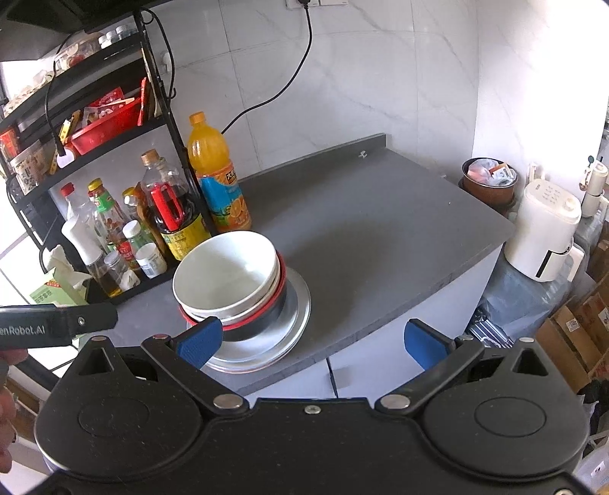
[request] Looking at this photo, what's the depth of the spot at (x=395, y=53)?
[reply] About 0.694 m from the camera.
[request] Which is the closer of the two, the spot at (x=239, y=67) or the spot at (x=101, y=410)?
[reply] That would be the spot at (x=101, y=410).
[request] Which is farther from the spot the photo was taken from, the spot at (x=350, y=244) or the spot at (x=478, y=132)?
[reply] The spot at (x=478, y=132), I'd say.
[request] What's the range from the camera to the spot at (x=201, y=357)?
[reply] 0.107 m or so.
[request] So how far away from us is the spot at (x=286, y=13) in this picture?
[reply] Estimated at 0.510 m.
